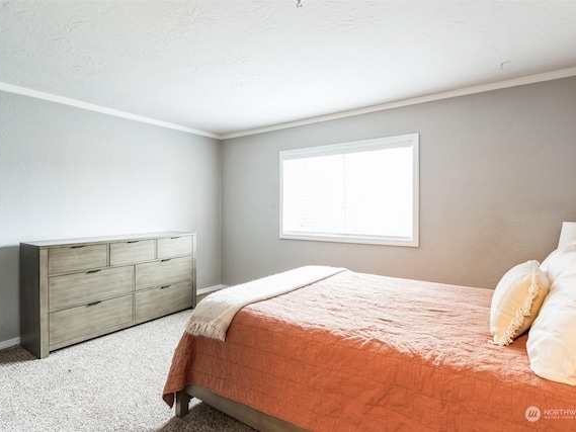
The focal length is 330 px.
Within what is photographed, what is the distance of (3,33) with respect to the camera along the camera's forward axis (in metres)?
2.09

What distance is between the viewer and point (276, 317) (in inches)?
71.6

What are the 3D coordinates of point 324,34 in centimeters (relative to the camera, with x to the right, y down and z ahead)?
(24, -120, 219)

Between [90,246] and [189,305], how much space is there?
4.79ft

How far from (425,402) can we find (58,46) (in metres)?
3.05

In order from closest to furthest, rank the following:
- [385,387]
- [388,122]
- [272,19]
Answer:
[385,387], [272,19], [388,122]

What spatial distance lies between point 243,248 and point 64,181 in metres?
2.40

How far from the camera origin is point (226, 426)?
193cm

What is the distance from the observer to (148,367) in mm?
2592

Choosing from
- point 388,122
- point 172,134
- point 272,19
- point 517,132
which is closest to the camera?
point 272,19

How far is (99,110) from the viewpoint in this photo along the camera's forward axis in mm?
3617

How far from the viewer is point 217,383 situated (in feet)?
6.13

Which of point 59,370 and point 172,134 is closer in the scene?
point 59,370

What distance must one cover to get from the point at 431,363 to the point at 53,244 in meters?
3.06

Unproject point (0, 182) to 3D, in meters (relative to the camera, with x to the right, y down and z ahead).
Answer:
(-2.62, -0.31, 2.91)

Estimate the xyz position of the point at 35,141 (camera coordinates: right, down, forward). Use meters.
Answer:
(-2.48, -0.74, 3.15)

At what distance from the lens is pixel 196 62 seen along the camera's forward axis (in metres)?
2.55

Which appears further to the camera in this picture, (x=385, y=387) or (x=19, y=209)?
(x=19, y=209)

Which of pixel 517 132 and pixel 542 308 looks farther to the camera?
pixel 517 132

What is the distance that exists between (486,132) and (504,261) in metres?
1.21

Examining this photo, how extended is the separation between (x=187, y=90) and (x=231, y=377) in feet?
8.47

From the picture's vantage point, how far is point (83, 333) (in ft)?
9.90

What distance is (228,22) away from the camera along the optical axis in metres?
2.02
